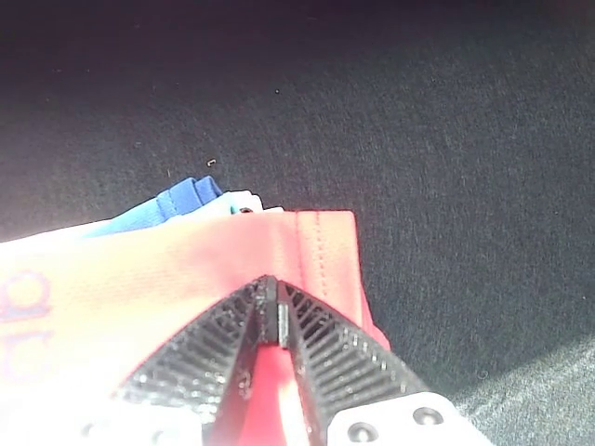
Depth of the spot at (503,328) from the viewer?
about 210 mm
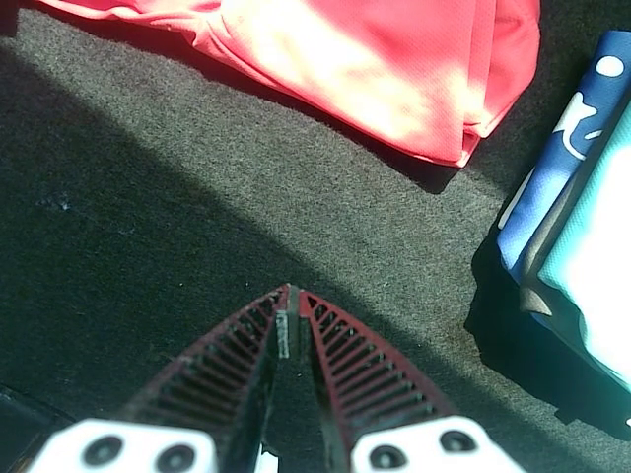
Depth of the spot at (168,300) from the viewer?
about 264 mm
